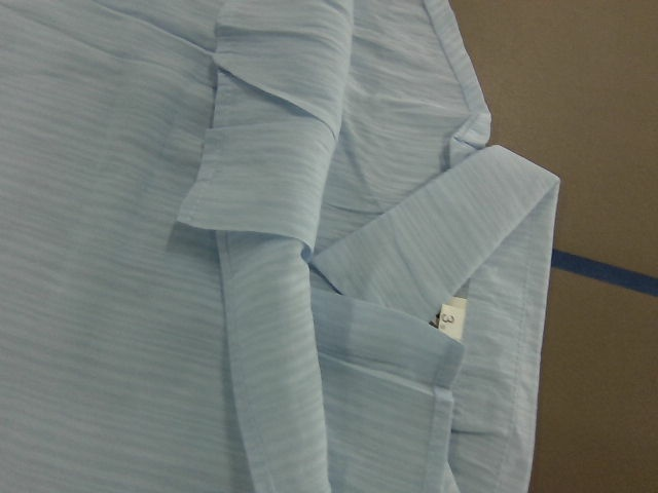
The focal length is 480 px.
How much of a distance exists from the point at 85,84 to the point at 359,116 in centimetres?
14.3

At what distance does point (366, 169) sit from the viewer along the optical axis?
0.812 feet

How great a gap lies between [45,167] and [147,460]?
0.476ft

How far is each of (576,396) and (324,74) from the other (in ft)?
0.668

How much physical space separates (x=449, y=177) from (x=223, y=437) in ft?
0.542

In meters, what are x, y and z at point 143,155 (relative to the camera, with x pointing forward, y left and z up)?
(0.236, 0.093, 0.045)

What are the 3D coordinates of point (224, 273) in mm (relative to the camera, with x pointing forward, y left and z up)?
(224, 50, -14)

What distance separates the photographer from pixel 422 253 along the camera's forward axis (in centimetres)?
23.7

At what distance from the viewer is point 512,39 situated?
27.7 centimetres

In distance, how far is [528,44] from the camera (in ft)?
0.910

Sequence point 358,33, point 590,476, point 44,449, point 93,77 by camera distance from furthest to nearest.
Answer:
point 358,33 > point 93,77 > point 590,476 > point 44,449

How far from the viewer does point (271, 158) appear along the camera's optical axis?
234mm

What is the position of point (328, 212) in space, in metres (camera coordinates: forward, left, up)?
(0.240, 0.001, 0.017)

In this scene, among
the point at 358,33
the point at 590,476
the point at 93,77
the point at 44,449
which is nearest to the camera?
the point at 44,449

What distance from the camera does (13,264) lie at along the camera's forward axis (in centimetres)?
21.5

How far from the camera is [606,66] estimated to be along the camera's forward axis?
0.278 m

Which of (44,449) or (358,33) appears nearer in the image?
(44,449)

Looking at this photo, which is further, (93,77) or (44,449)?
(93,77)

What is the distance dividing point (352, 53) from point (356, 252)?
0.386ft

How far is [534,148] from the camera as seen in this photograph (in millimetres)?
260

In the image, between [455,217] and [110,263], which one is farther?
[455,217]

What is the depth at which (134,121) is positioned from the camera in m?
0.240

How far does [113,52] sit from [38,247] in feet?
0.358
